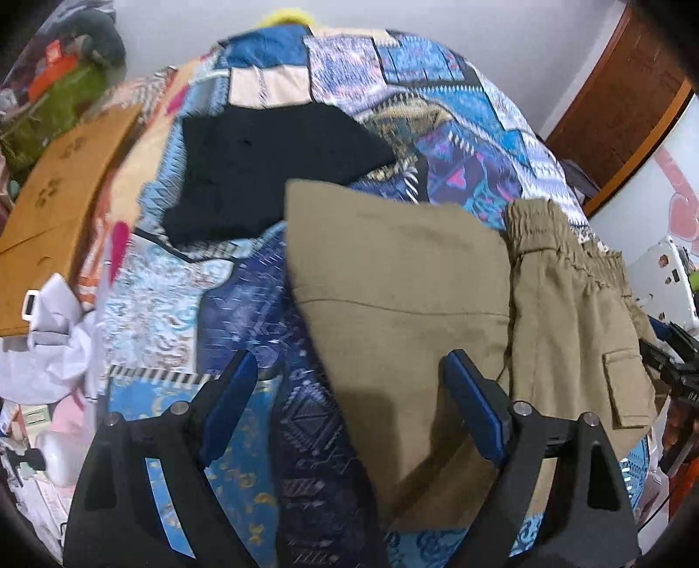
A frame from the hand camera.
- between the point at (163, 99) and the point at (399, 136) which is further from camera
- The point at (163, 99)
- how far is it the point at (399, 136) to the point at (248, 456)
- 36.4 centimeters
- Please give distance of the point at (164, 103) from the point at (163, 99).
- 7.1 centimeters
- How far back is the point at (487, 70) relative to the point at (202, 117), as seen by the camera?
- 86.6 centimeters
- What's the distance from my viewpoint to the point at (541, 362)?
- 11.6 centimeters
